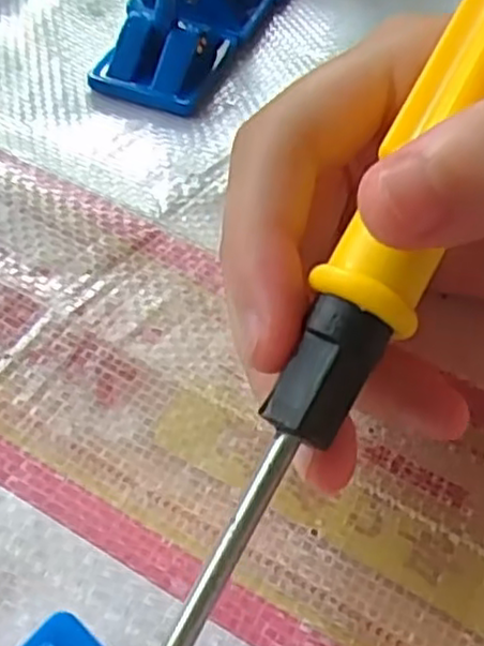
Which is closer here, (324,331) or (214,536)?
(324,331)

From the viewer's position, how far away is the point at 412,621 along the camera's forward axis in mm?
136

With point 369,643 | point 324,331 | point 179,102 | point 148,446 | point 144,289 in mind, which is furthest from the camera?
point 179,102

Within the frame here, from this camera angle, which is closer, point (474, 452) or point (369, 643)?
point (369, 643)

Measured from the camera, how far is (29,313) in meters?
0.170

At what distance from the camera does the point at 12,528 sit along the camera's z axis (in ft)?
0.467

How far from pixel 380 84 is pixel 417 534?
0.273 feet

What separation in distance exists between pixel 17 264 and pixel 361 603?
10.8 cm

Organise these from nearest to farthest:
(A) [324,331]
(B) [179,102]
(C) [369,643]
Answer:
(A) [324,331] → (C) [369,643] → (B) [179,102]

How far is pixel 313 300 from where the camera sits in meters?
0.117

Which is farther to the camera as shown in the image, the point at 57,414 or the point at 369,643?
the point at 57,414

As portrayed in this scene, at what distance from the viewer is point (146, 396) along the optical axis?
160 millimetres

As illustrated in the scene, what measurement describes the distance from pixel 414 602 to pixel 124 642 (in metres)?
0.052

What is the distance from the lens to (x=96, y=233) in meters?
0.187

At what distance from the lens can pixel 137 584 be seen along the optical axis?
0.451ft

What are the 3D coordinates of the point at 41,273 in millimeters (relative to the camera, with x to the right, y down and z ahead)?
(-47, -12, 179)

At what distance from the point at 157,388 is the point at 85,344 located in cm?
1.9

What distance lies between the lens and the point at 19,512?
144 mm

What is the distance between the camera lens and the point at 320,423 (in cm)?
11.2

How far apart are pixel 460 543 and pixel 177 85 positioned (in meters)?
0.154

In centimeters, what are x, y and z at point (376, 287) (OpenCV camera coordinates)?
(2.0, -0.5, 11.2)

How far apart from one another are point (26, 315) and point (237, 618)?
80 mm

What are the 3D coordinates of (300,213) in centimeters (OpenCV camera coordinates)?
(0.9, -1.7, 12.1)
